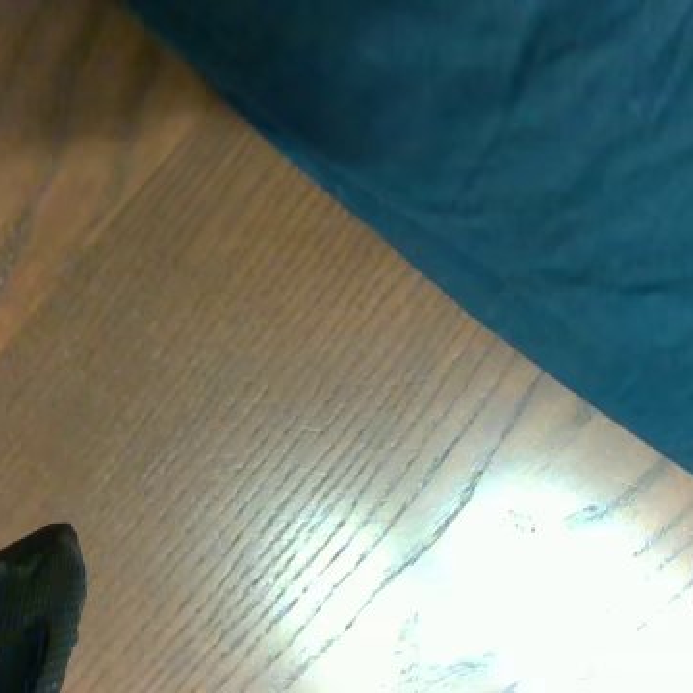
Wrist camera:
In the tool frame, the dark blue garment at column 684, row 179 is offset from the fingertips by 10.0cm to the right, 3.4cm up and 14.3cm forward.
